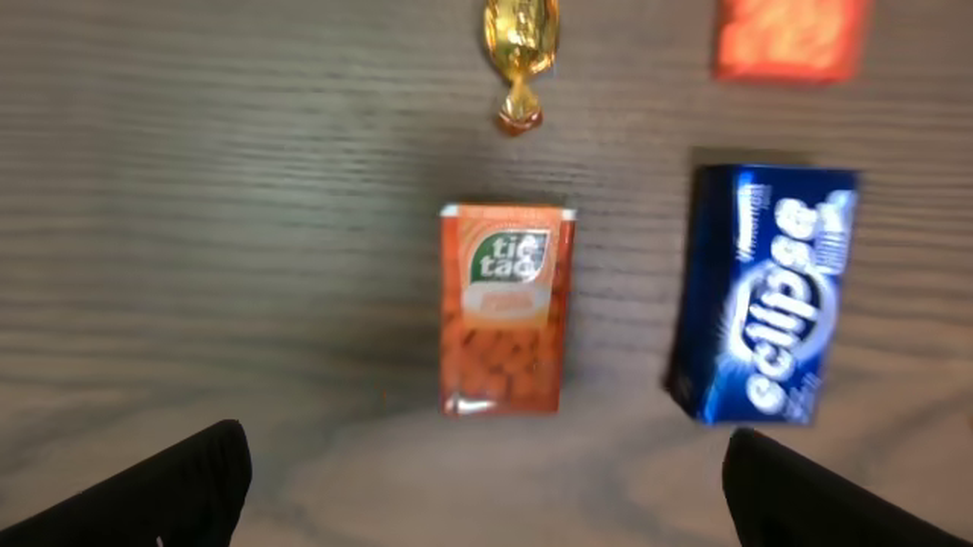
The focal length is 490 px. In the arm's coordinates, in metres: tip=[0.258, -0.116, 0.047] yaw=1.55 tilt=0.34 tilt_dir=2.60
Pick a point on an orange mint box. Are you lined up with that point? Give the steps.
Orange mint box: at (507, 310)
Where the gripper would land: (461, 378)
Gap right in the picture ≈ 0.013 m
Gap up in the picture ≈ 0.019 m
Picture right, in the arm's axes = (cos(yaw), sin(yaw)) = (cos(1.55), sin(1.55)) = (0.021, 1.000)
Picture up, in the arm's axes = (-sin(yaw), cos(yaw)) = (-1.000, 0.021)
Move = gap right × picture right + gap up × picture up = 0.013 × (0.021, 1.000) + 0.019 × (-1.000, 0.021) = (-0.019, 0.013) m
New position = tip + move = (0.258, -0.116) + (-0.019, 0.013) = (0.239, -0.103) m
Distance to move = √((-0.019)² + 0.013²) = 0.023 m
Lined up (within 0.02 m)? 0.023 ≥ 0.02, so no
